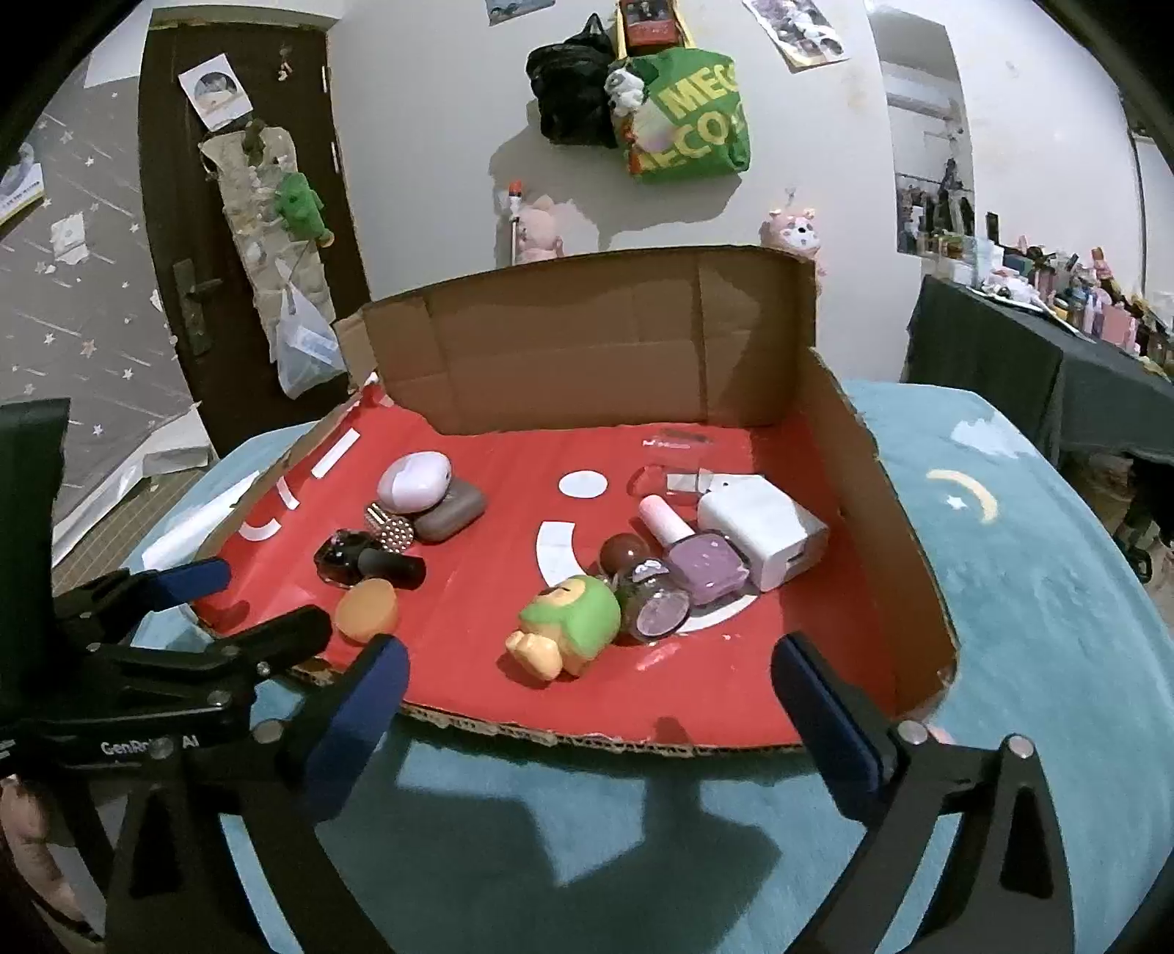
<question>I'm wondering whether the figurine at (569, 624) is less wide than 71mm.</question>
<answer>Yes.</answer>
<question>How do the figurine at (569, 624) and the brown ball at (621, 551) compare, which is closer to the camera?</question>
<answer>The figurine.</answer>
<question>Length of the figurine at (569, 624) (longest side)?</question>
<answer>It's 47mm long.</answer>
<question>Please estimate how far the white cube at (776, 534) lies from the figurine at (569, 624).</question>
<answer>roughly 107mm</answer>
